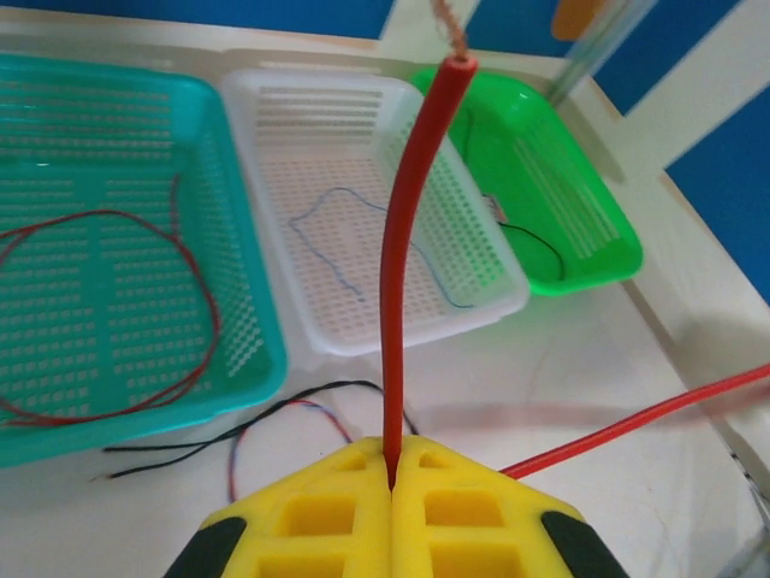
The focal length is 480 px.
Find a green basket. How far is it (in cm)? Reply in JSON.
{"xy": [608, 241], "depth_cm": 69.2}
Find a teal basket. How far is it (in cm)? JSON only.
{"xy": [120, 80], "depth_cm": 45.4}
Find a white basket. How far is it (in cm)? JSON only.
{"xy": [313, 80], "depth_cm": 55.8}
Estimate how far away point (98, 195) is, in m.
0.49
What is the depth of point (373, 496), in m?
0.07
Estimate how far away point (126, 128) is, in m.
0.49
